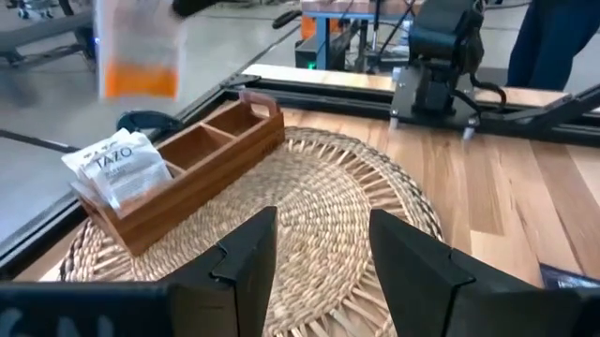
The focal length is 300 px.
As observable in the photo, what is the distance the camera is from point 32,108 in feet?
8.407

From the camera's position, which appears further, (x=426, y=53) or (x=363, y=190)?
(x=426, y=53)

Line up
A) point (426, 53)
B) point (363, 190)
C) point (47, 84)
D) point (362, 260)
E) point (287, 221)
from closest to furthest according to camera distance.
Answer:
point (362, 260) → point (287, 221) → point (363, 190) → point (426, 53) → point (47, 84)

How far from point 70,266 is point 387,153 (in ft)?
1.252

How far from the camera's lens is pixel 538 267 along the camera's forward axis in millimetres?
273

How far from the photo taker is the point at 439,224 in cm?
31.2

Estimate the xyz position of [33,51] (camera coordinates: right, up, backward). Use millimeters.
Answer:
(-2608, 1168, -2916)

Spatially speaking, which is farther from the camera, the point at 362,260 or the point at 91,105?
the point at 91,105

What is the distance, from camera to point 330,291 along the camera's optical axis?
0.850 feet

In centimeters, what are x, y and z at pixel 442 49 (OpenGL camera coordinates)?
(18.3, 15.9, -39.1)

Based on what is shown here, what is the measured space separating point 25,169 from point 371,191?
2364 mm

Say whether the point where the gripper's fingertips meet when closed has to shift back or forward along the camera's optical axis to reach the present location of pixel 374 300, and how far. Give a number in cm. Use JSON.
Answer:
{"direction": "forward", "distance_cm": 14.3}

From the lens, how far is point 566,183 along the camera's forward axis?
357 mm

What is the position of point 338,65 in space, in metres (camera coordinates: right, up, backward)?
(0.226, 0.645, -1.856)

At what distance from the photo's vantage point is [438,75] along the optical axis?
17.01 inches

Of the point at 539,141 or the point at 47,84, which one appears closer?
the point at 539,141

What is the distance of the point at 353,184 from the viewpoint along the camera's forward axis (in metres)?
0.364

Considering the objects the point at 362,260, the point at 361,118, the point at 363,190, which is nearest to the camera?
the point at 362,260

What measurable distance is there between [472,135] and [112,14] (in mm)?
446

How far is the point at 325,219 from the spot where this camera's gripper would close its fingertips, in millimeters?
216

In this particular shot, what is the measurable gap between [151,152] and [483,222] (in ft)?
1.172

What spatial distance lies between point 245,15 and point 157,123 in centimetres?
488.3

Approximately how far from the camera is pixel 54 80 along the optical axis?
3054 millimetres

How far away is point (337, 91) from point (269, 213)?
48.1 centimetres

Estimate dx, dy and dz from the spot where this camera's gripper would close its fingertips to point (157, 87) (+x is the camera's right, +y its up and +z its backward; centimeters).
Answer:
(-12.2, 8.4, -12.4)

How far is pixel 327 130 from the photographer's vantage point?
0.472 meters

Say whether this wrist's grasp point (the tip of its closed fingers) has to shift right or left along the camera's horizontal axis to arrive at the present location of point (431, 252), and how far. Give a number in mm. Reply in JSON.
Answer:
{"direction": "right", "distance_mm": 21}
